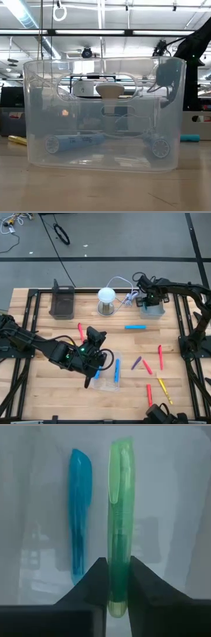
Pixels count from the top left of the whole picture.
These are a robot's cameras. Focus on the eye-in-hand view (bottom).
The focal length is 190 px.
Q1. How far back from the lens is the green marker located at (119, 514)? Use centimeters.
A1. Looks like 8.7 cm.

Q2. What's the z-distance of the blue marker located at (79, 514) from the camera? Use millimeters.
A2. About 127 mm from the camera.

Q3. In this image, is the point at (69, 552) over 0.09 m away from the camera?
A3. yes

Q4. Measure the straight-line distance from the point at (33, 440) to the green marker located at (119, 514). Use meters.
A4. 0.079 m or so.

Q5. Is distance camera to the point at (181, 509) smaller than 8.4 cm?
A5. no

